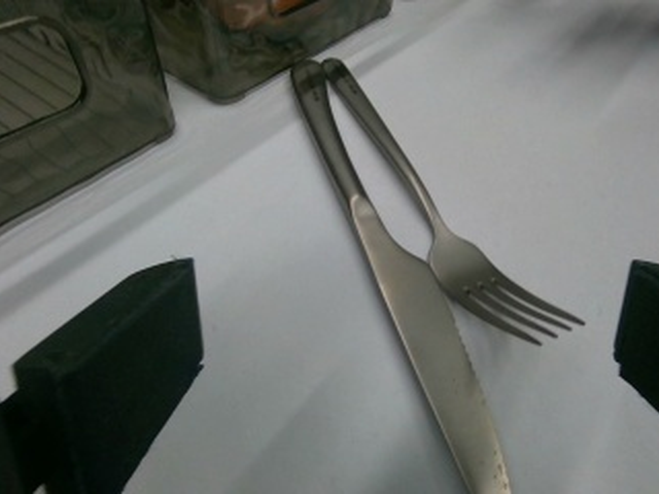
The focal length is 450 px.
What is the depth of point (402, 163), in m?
0.199
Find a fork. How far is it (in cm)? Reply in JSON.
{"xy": [472, 283], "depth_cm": 16.1}
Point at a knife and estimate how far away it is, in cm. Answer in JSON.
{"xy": [414, 301], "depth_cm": 15.4}
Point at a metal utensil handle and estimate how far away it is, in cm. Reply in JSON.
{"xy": [344, 85], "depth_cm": 23.3}
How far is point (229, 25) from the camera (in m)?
0.192
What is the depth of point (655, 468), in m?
0.130
